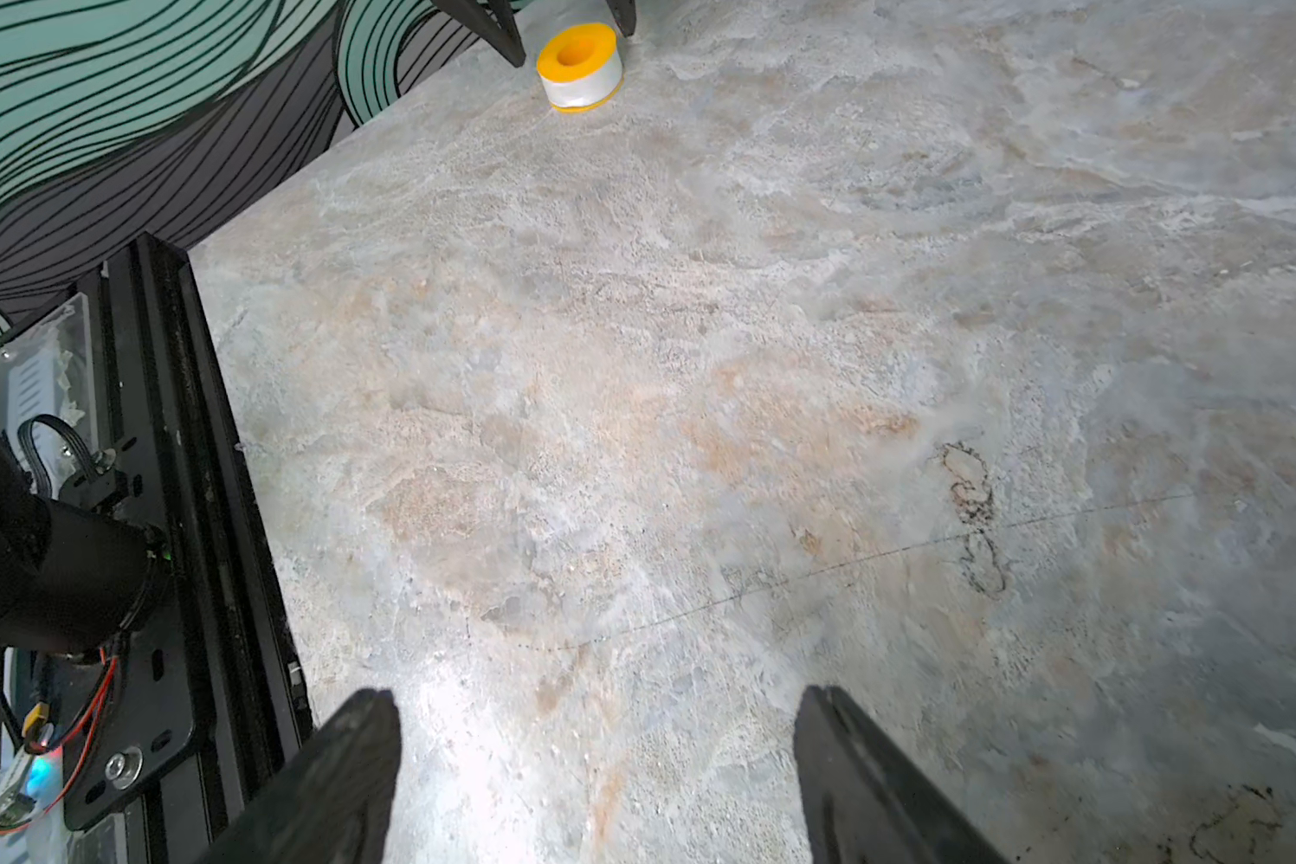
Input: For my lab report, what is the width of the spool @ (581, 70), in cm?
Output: 5.6 centimetres
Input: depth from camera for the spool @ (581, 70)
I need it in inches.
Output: 15.4 inches
